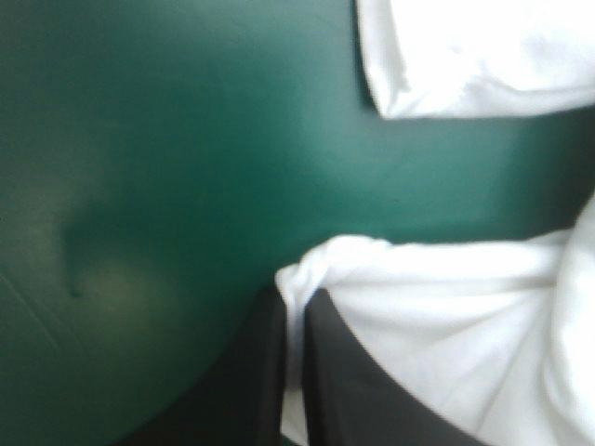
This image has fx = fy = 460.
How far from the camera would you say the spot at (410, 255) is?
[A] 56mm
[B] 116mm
B
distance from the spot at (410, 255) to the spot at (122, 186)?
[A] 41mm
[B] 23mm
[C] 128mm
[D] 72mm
D
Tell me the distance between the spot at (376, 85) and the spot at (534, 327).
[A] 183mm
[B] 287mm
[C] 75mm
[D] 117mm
C
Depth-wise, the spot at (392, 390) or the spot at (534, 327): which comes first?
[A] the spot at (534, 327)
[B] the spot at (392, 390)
B
